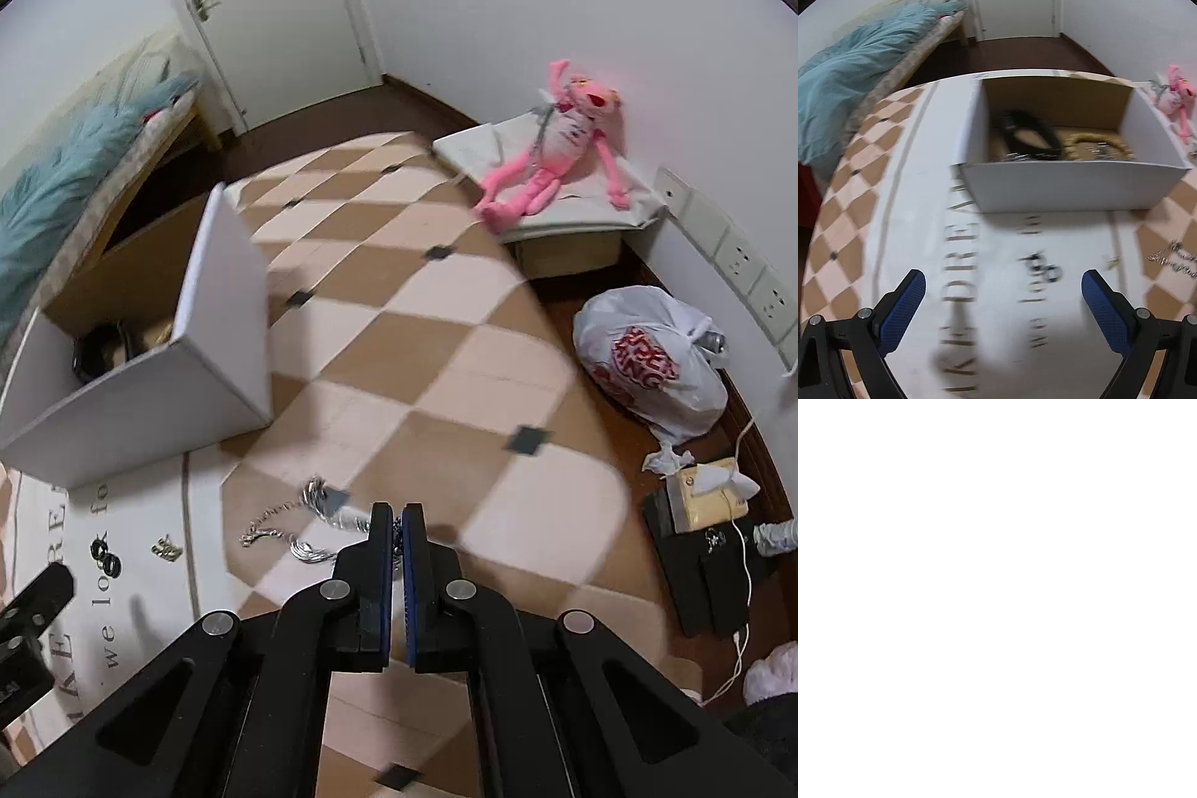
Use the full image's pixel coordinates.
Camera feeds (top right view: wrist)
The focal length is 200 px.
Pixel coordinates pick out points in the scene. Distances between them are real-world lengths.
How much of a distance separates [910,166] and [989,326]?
19.4cm

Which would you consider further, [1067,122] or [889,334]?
[1067,122]

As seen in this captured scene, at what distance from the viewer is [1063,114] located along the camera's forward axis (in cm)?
21.0

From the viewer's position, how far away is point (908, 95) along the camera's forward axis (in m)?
0.327

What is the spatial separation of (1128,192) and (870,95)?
1.895ft

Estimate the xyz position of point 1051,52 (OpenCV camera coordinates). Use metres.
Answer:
(0.464, -1.322, 1.397)

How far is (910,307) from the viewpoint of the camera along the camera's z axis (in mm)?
86

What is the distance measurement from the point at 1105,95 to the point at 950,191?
0.655 ft

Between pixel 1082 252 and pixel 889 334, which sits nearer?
pixel 889 334

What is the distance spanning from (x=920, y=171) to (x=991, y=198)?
0.109 m

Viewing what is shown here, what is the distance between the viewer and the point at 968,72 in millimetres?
1273

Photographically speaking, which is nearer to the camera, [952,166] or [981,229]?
[981,229]

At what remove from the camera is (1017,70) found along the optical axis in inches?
12.74

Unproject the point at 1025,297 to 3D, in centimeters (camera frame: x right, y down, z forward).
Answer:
(2.2, 7.6, 14.1)

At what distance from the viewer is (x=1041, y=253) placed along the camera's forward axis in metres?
0.158

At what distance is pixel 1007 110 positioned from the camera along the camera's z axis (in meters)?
0.213

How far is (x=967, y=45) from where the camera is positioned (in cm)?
171.8
